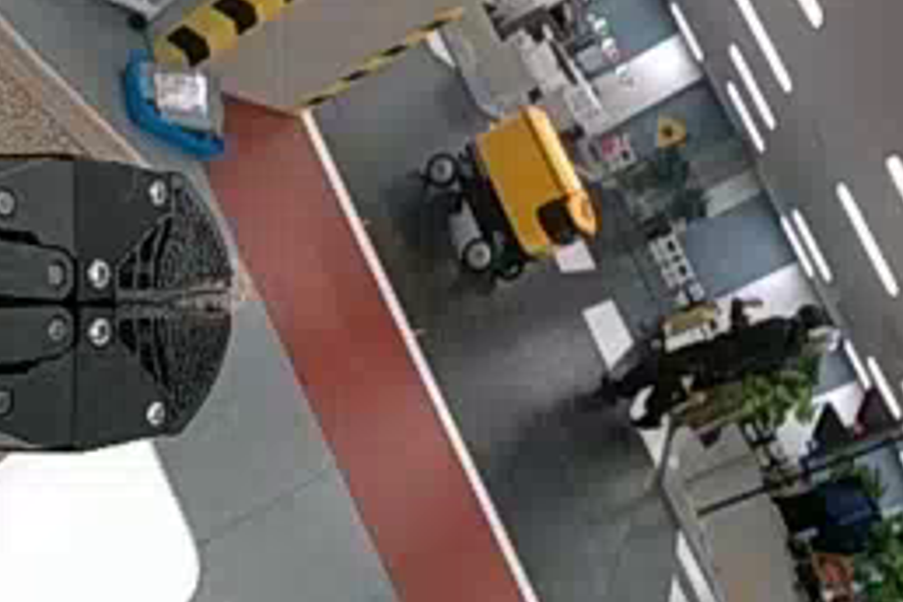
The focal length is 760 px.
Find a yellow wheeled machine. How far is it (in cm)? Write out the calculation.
Location: (519, 204)
Opposite edges: (477, 137), (540, 258)
Apparent span = sqrt((540 - 477)^2 + (258 - 137)^2) = 136 px
True span: about 74.8 cm
Depth = focal length * true span / apparent span = 760 * 74.8 / 136 = 418.0 cm
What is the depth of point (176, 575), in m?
0.513
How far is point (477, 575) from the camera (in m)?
2.757
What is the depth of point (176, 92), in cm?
214.0
